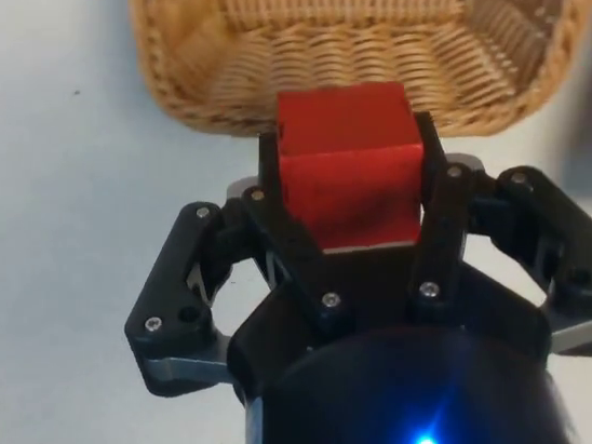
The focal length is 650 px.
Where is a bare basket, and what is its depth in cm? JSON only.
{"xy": [478, 43], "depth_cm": 33.4}
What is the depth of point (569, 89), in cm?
38.3
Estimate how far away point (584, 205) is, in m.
0.44
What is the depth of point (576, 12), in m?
0.29
